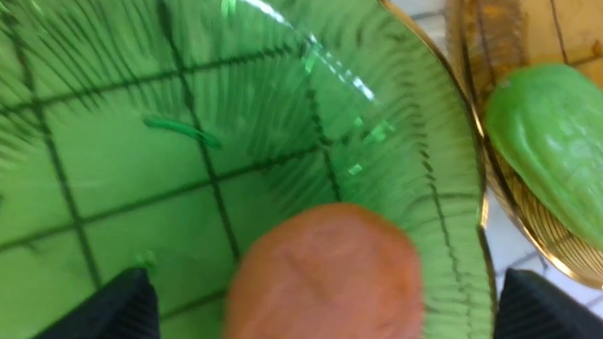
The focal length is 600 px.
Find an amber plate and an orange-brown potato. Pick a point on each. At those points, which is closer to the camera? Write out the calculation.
Amber plate: at (586, 4), depth ~ 31.3 cm
Orange-brown potato: at (320, 309), depth ~ 17.2 cm
Comparison: 17.2 < 31.3
Closer: orange-brown potato
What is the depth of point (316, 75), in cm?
23.0
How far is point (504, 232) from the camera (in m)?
0.28
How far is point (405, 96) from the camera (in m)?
0.23
